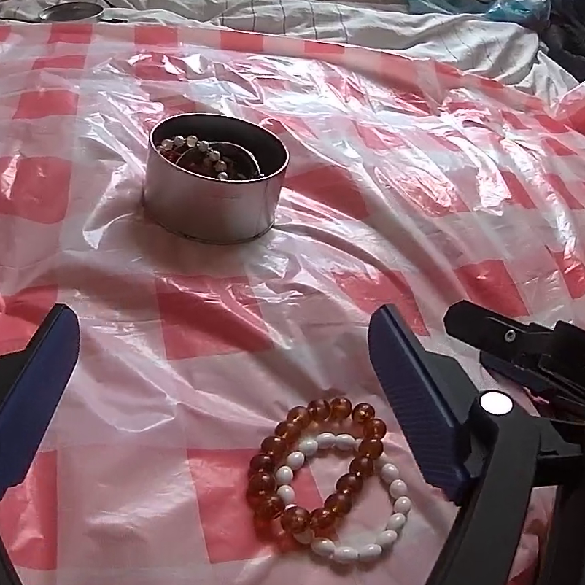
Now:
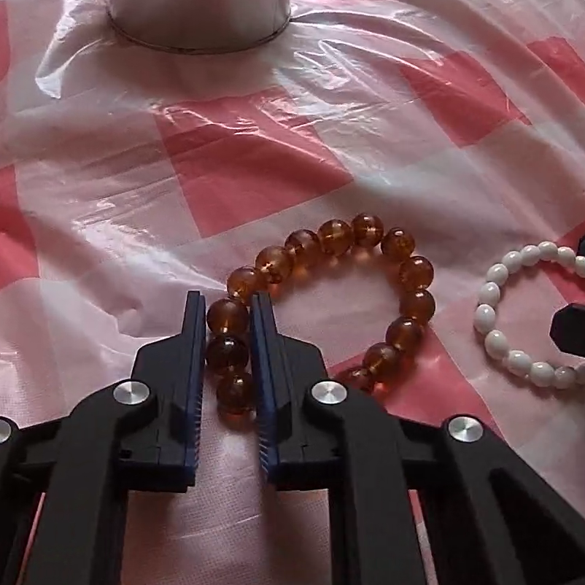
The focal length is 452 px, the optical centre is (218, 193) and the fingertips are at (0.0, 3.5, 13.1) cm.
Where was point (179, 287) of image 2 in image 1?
[144, 382]
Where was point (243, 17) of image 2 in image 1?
[233, 223]
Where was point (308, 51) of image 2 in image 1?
[274, 254]
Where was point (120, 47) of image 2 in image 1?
[144, 223]
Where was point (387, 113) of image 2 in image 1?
[315, 307]
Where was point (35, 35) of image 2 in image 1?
[87, 196]
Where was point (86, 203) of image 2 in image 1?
[99, 321]
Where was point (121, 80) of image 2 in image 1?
[139, 248]
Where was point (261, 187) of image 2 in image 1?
[212, 338]
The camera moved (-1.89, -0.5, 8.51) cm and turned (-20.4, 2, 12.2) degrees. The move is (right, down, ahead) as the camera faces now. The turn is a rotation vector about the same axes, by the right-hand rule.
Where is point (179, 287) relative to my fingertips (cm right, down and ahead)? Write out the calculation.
Match in image 1: (144, 382)
Lens distortion: too large to triangulate
Estimated depth: about 13.0 cm
Right of the camera = (x - centre x) * depth / focal length = (179 - 218) * 13.0 / 452 = -1.1 cm
Down from the camera = (y - centre y) * depth / focal length = (287 - 193) * 13.0 / 452 = 2.7 cm
Offset = (right, down, depth) - fingertips = (-1.1, 2.7, 13.0) - (0.0, 3.5, 13.1) = (-1.1, -0.8, -0.1) cm
Would closing now pinch that exact spot? yes
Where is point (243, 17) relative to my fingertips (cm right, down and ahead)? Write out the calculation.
Match in image 1: (233, 223)
Lens distortion: too large to triangulate
Estimated depth: about 19.1 cm
Right of the camera: about 1.1 cm
Down from the camera: about -7.9 cm
Offset = (right, down, depth) - fingertips = (1.1, -7.9, 19.1) - (0.0, 3.5, 13.1) = (1.1, -11.4, 6.0) cm
Would closing now pinch that exact spot? no
